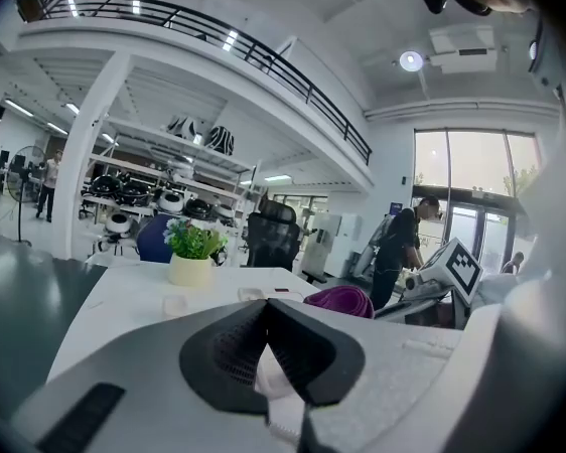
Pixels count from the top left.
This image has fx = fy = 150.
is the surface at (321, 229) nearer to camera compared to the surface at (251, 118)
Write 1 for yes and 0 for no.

0

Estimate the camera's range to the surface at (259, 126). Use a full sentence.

The estimated depth of the surface at (259, 126) from the camera is 2.45 meters.

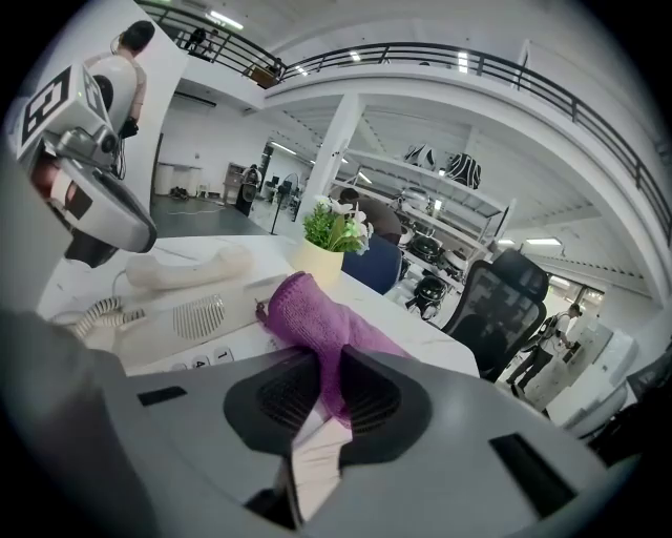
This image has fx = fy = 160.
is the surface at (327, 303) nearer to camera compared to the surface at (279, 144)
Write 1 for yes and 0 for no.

1

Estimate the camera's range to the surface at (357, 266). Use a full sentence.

The estimated depth of the surface at (357, 266) from the camera is 1.05 meters.

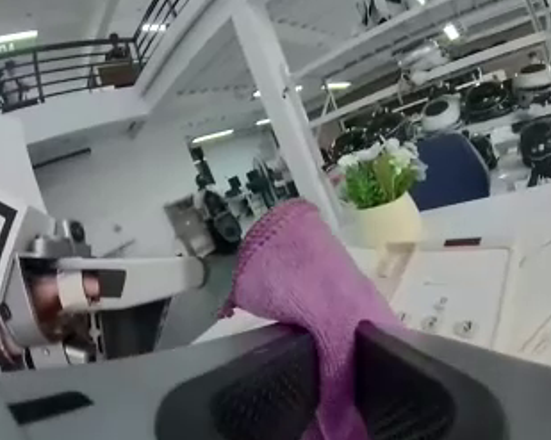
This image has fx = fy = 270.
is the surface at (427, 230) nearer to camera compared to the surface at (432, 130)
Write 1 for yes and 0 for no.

1

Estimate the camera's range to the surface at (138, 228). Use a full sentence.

The estimated depth of the surface at (138, 228) from the camera is 4.63 meters.

